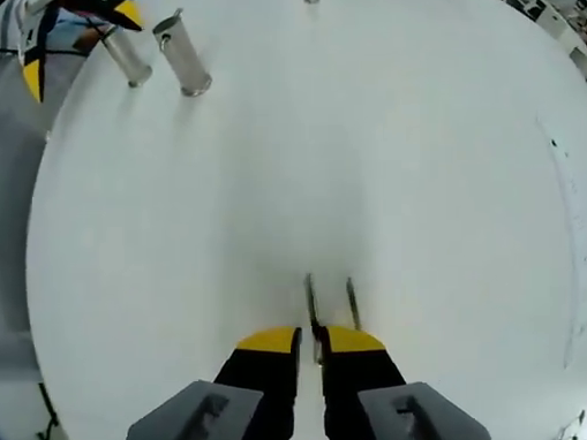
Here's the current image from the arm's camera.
**Question:** Estimate the distance from the camera to the point at (453, 174).
**Answer:** I'd say 5.4 inches.

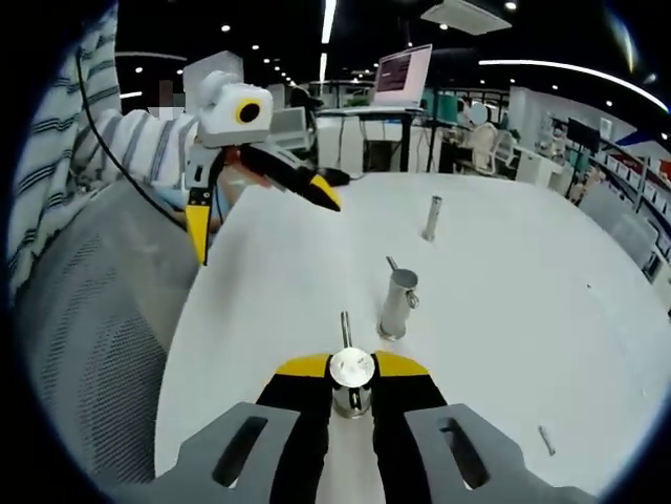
**Question:** Estimate the distance from the camera to the point at (386, 327).
**Answer:** I'd say 6.9 inches.

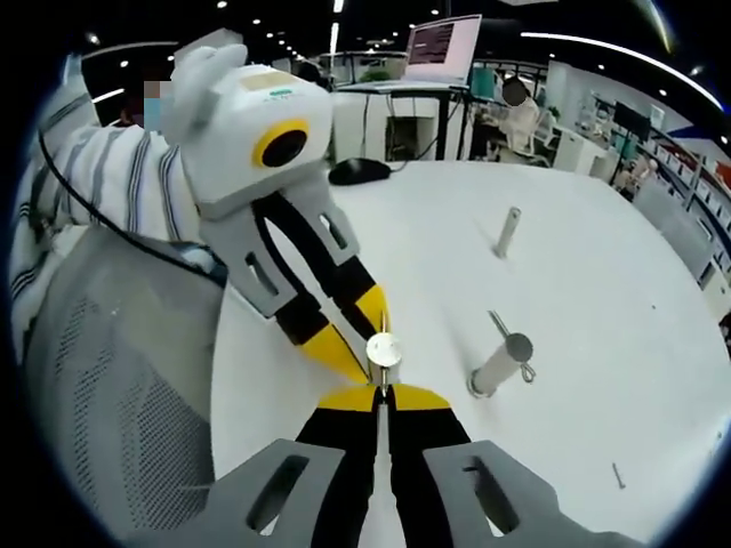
**Question:** Estimate the distance from the camera to the point at (247, 272).
**Answer:** I'd say 4.4 inches.

